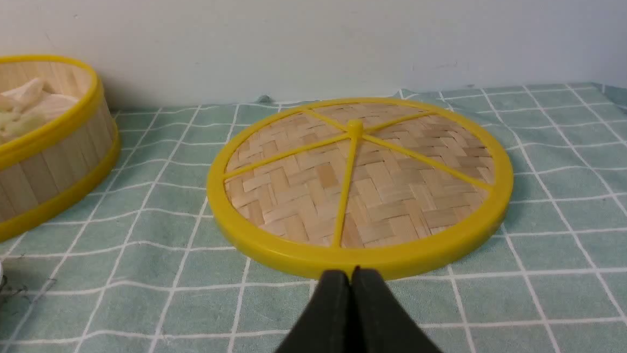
Which object, the point at x=305, y=45 or the point at x=10, y=209, has more distance to the camera?
Between the point at x=305, y=45 and the point at x=10, y=209, the more distant from the lens is the point at x=305, y=45.
Give the depth of the point at x=5, y=268 relative to the camera.
The point at x=5, y=268 sits 37.4 cm from the camera.
How far does the point at x=27, y=347 lie from the point of view of this shot?
From the lens, the point at x=27, y=347 is about 31.1 cm away.
Please tell me the depth of the point at x=202, y=267 as seen from the camera.
The point at x=202, y=267 lies at roughly 35.4 cm from the camera.
Find the depth of the point at x=468, y=16.
The estimated depth of the point at x=468, y=16 from the camera is 50.1 cm.
